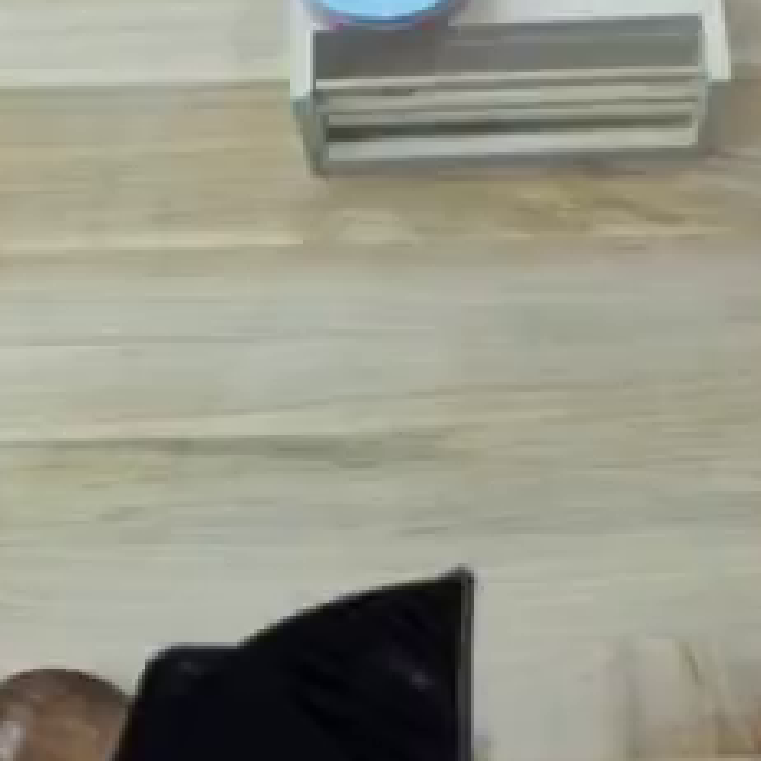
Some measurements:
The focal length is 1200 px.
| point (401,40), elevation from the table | 5.1 cm. |
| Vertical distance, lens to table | 45.7 cm. |
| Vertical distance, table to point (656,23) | 5.0 cm. |
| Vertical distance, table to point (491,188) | 0.0 cm. |
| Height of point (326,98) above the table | 4.0 cm. |
